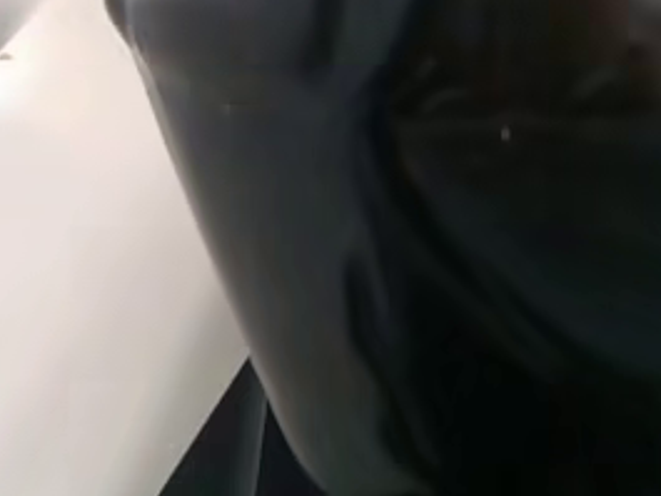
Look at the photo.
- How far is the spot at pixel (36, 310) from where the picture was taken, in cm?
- Depth: 19.3 cm.
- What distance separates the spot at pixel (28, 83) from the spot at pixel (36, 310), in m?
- Around 0.079 m, point to point.
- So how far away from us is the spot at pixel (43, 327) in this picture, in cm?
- 19.0 cm or so.
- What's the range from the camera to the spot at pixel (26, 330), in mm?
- Around 190 mm.
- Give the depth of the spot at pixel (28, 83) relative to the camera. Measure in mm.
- Estimated at 248 mm.
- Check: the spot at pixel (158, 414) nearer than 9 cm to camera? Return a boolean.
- False
